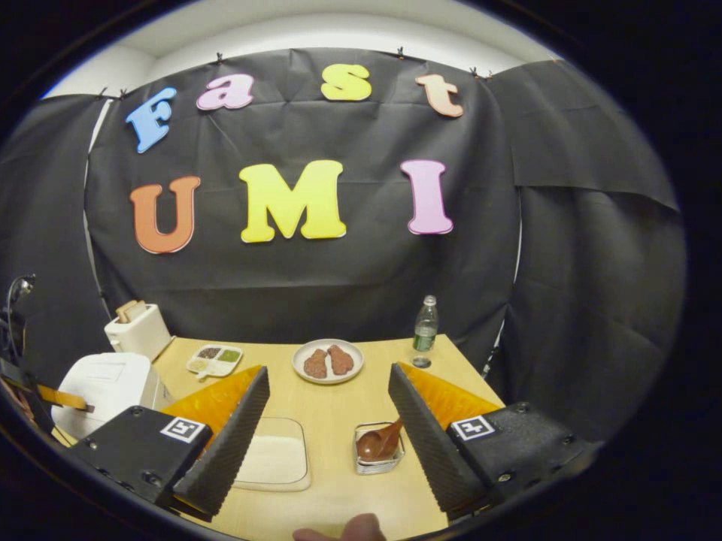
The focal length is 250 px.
> what is distance of the spot at 282,339 to the camera
Options: 178 centimeters | 39 centimeters | 84 centimeters
84 centimeters
> Roughly how far is the spot at 325,297 from the spot at 389,224 in the actual scene?
Options: 25 centimeters | 55 centimeters | 37 centimeters | 82 centimeters
37 centimeters
> how far away is the spot at 231,227 from the spoon at 380,442
Options: 19 centimeters | 82 centimeters | 40 centimeters | 9 centimeters
82 centimeters
> How far is the spot at 297,132 beyond the spoon at 380,442 as seen from the camera?
Options: 43 centimeters | 11 centimeters | 21 centimeters
43 centimeters
> Could you estimate how far the spot at 506,155 is from the camera?
Options: 161 centimeters | 24 centimeters | 85 centimeters | 45 centimeters
85 centimeters
